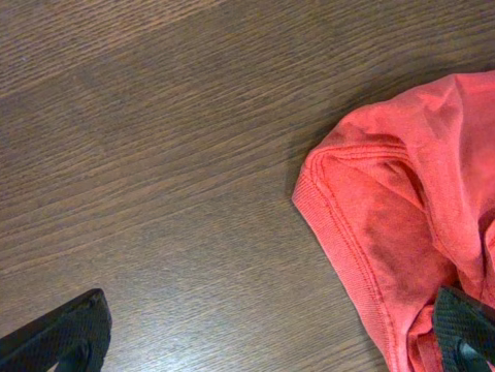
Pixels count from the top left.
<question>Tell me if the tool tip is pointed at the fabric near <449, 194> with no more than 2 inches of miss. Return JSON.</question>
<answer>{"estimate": false}</answer>
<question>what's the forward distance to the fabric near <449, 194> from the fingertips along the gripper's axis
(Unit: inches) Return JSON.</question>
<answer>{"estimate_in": 3.8}</answer>
